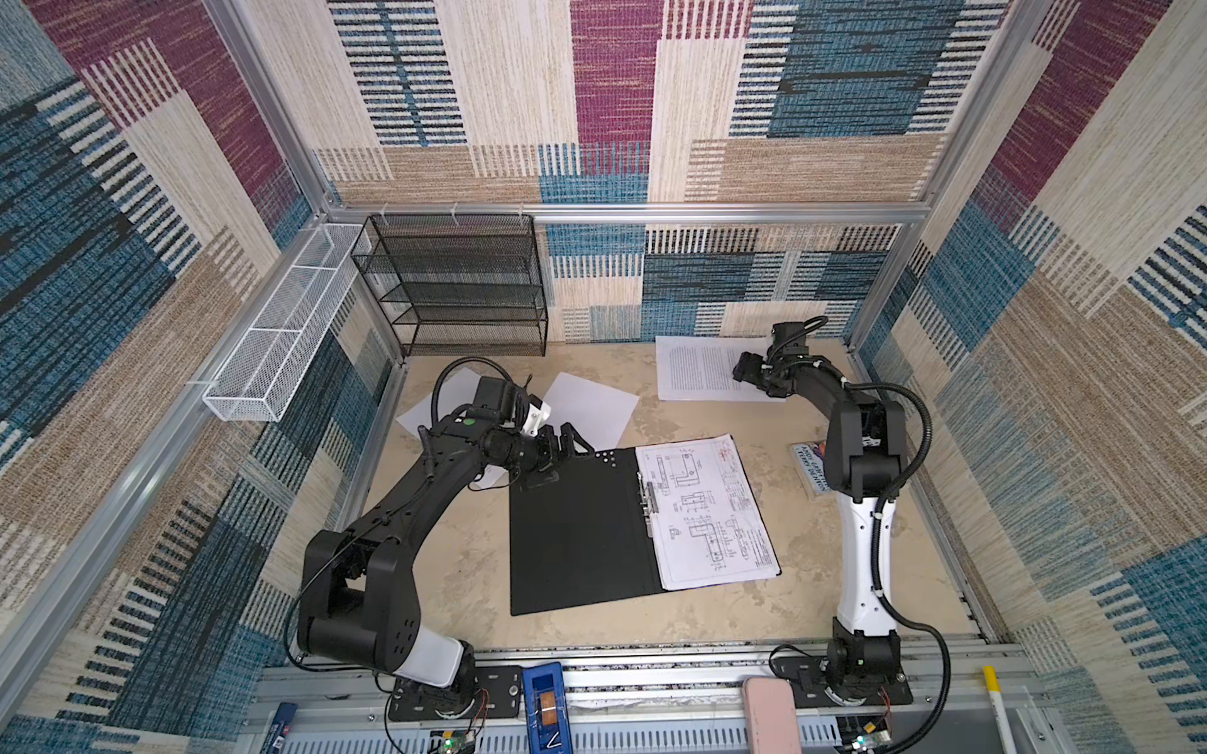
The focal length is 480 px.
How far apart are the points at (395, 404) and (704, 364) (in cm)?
75.9
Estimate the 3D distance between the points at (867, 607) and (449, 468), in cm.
59.4
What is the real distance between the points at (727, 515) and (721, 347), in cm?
46.0
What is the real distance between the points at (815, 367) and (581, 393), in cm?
53.1
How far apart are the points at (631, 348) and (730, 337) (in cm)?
26.7
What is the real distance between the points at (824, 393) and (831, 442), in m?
0.103
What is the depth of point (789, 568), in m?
0.870
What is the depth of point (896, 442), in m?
0.658
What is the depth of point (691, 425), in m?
1.081
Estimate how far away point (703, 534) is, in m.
0.911
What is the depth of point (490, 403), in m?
0.694
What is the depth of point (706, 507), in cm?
94.5
